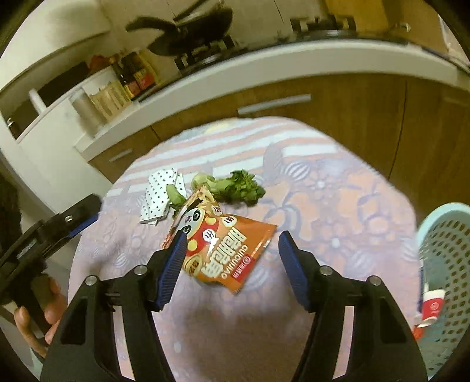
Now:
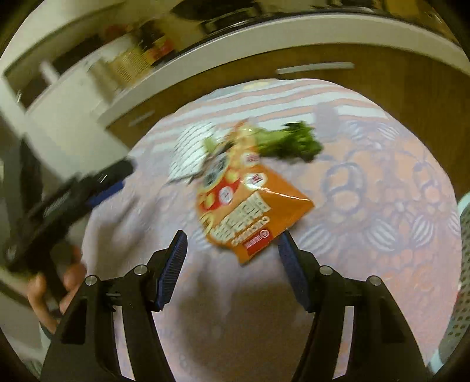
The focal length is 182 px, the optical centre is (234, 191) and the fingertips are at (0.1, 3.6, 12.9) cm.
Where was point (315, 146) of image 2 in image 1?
[257, 191]
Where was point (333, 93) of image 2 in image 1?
[285, 133]
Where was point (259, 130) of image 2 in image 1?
[210, 178]
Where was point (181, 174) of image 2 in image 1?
[149, 217]
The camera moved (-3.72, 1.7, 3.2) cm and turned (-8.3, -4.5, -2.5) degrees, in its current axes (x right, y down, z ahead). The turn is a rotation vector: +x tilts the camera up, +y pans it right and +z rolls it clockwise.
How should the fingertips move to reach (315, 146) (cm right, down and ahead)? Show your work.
Same point in image 1: (257, 191)
Lens distortion: too large to triangulate
Depth by eye: about 15.0 cm
Right of the camera: about 7.4 cm
Down from the camera: about -4.1 cm
From the fingertips = (right, down, depth) - fingertips = (7.4, -4.1, 15.0) - (0.1, 3.6, 12.9) = (7.3, -7.7, 2.1) cm
Between the fingers? no
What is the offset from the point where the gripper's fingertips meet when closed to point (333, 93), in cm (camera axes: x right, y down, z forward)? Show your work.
Same point in image 1: (285, 133)
Lens distortion: too large to triangulate
Depth by eye: about 18.7 cm
Right of the camera: about 13.0 cm
Down from the camera: about -12.8 cm
From the fingertips = (right, down, depth) - fingertips = (13.0, -12.8, 18.7) - (0.1, 3.6, 12.9) = (12.9, -16.4, 5.8) cm
Between the fingers? no
